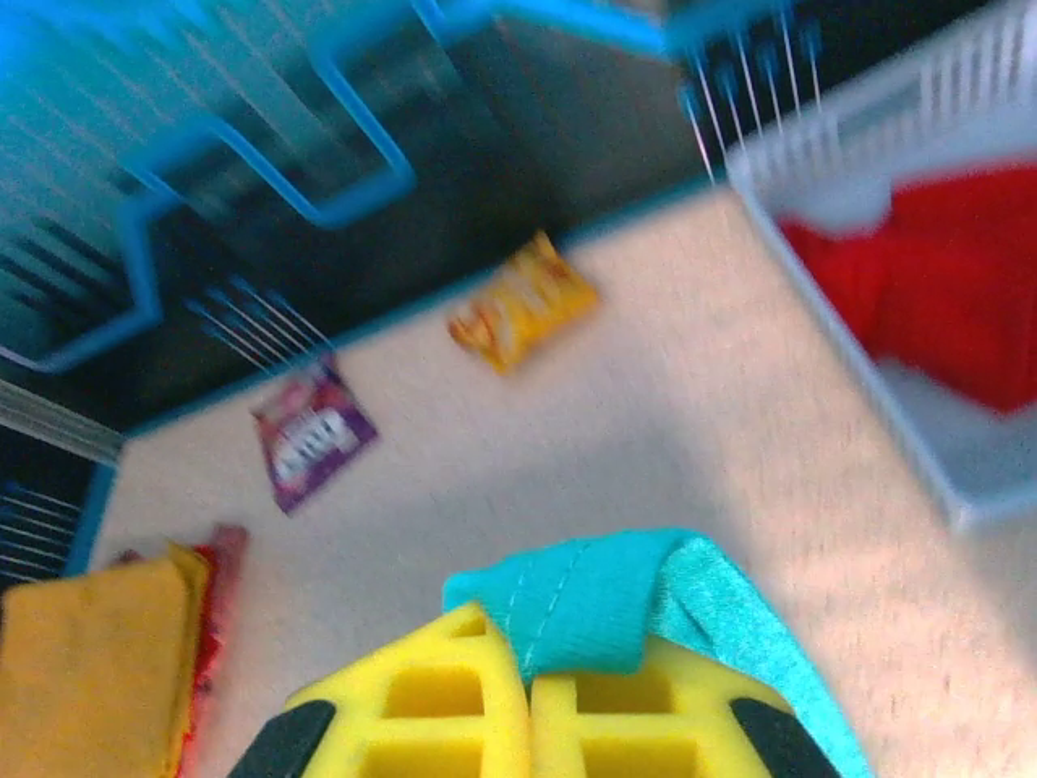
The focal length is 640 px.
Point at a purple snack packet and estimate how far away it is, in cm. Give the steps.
Pixel: (310, 435)
Edge pixels: (266, 467), (350, 394)
Size in the image = √((350 − 266)² + (467 − 394)²) = 111 px
Real size ≈ 12.6 cm
Depth = focal length × real size ÷ size in the image = 640 × 12.6 ÷ 111 = 72.6 cm
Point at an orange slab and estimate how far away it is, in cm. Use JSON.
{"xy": [81, 665], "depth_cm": 61.7}
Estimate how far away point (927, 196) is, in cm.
48.1
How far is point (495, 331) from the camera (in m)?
0.64
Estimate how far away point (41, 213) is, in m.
0.64
